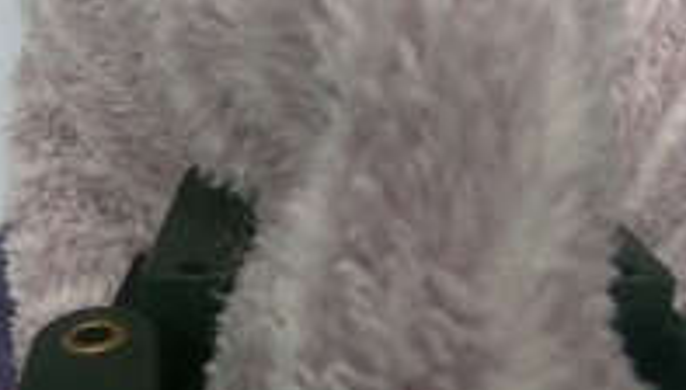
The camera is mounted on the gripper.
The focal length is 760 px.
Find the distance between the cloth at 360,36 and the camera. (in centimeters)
Roughly 7.4 centimeters

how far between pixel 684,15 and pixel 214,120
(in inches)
Roughly 3.1 inches

